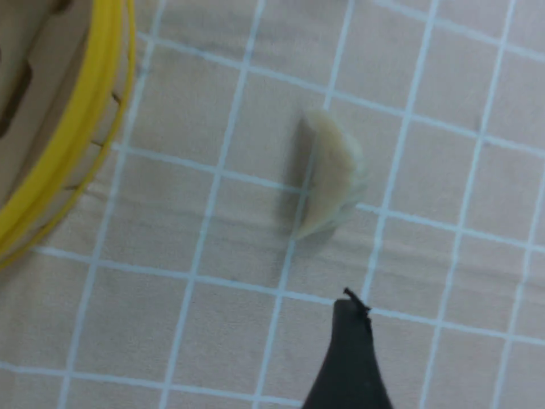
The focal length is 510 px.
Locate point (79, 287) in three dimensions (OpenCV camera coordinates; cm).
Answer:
(-8.1, 3.5, 21.7)

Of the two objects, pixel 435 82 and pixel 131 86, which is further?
pixel 435 82

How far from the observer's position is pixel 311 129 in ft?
0.788

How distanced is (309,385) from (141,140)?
13.5 cm

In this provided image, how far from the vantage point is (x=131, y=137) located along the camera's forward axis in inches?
8.85

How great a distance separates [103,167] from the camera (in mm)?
222

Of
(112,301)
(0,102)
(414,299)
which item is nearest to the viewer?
(0,102)

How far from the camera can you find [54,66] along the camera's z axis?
0.611 feet

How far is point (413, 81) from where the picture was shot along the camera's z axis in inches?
9.91

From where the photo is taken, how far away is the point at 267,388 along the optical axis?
0.233 m

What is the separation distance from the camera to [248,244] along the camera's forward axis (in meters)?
0.233

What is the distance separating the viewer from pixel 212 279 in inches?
9.02

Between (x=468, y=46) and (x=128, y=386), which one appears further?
(x=468, y=46)

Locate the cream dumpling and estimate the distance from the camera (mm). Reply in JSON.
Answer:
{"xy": [330, 173], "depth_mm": 241}

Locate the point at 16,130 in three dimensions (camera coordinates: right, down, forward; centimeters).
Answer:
(-9.1, -2.6, 18.5)

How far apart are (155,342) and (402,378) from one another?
119 millimetres

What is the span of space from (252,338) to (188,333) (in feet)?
0.095

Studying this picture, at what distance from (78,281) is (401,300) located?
0.485ft
